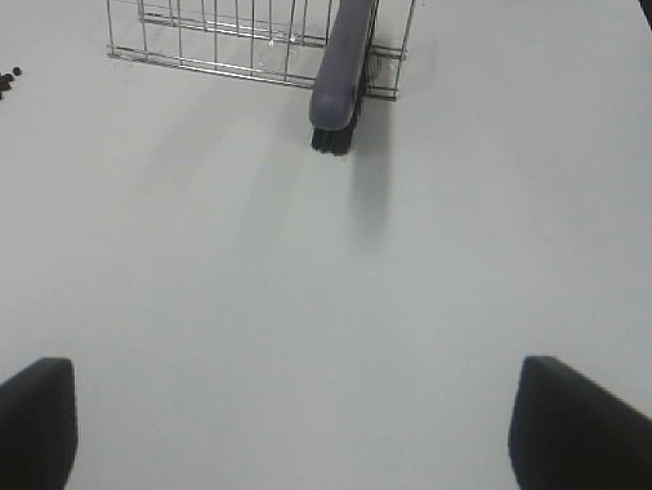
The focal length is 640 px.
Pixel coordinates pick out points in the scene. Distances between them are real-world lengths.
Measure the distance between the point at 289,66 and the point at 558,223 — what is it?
0.311m

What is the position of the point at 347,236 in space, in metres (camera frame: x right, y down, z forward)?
(0.016, -0.007, 0.503)

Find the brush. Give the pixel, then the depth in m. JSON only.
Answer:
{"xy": [344, 49], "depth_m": 0.493}

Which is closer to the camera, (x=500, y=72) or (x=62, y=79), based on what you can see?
(x=62, y=79)

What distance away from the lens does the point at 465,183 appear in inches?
22.10

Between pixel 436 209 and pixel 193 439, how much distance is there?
0.272 m

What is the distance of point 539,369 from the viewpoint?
11.3 centimetres

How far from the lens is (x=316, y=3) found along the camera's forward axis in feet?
2.501

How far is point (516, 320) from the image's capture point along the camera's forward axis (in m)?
0.463

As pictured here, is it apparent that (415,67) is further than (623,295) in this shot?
Yes

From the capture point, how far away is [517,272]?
19.45 inches

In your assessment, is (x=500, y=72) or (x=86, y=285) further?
(x=500, y=72)

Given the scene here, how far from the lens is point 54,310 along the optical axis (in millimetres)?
427

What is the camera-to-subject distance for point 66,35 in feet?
2.173

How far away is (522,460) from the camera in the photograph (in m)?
0.119

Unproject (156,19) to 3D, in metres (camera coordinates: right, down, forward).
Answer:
(-0.186, -0.247, 0.700)

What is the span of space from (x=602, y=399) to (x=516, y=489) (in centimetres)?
30.4

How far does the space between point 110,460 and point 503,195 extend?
0.371 metres
